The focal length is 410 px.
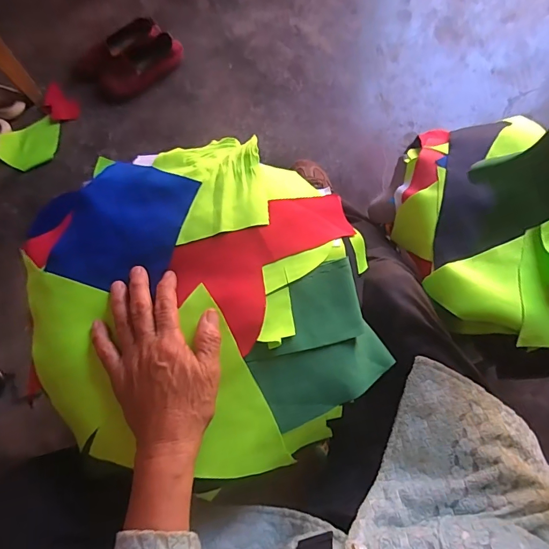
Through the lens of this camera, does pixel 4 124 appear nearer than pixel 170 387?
No

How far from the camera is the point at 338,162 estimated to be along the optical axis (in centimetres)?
96.3

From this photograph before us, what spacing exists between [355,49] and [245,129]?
0.37m

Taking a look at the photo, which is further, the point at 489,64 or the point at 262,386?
the point at 489,64

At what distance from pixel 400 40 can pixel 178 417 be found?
1.11 meters

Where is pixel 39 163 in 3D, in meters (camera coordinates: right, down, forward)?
(-0.545, -0.259, 0.942)

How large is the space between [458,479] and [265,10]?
3.742 feet

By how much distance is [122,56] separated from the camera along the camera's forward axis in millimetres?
971

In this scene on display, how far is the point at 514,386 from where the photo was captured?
2.778 ft

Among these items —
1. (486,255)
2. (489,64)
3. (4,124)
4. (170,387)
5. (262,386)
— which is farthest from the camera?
(489,64)

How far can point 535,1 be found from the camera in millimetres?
1130

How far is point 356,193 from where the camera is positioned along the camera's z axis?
94.5 centimetres

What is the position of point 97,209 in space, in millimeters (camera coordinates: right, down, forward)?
(-183, -68, 420)

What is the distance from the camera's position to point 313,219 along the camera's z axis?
0.43 m

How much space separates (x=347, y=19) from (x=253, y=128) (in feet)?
1.38

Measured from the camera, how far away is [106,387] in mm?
368

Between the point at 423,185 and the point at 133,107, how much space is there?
73.9cm

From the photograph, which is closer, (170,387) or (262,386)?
(170,387)

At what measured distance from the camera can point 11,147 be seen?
943 millimetres

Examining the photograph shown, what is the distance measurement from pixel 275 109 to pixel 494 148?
1.842 ft

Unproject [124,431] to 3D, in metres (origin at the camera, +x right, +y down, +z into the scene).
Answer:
(-0.136, 0.142, 0.366)

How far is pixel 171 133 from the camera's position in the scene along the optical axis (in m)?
0.97

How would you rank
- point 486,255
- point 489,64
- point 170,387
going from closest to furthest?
point 170,387
point 486,255
point 489,64
